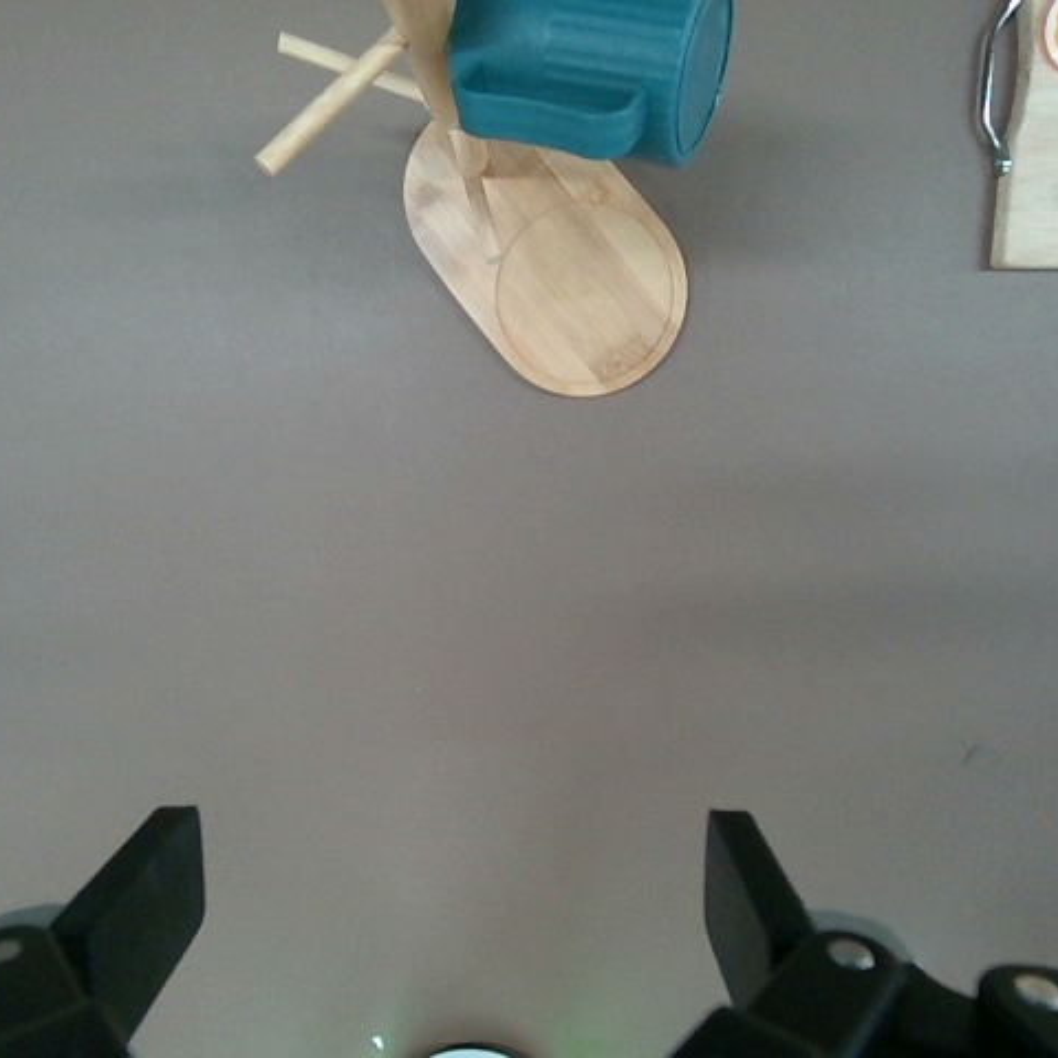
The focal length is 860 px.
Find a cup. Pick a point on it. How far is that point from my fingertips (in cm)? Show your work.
Where the fingertips would meet: at (453, 861), depth ≈ 16.4 cm
Cup: at (596, 78), depth ≈ 32.9 cm
Forward = object depth - fingertip depth = 32.9 - 16.4 = 16.5 cm
Right of the fingertips ≈ 4.5 cm
Down from the fingertips ≈ -24.1 cm
Total distance = √(forward² + right² + down²) = √(16.5² + 4.5² + (-24.1)²) = 29.6 cm
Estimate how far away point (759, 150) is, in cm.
56.6
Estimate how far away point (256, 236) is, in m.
0.59
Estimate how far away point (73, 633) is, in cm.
64.2
